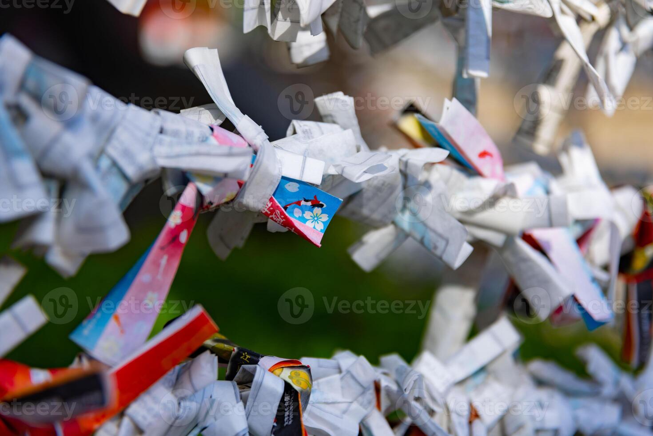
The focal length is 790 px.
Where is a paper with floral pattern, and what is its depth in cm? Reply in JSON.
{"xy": [139, 290], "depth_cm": 28.0}
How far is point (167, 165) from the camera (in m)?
0.28
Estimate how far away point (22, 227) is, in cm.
26.4
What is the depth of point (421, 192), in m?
0.37
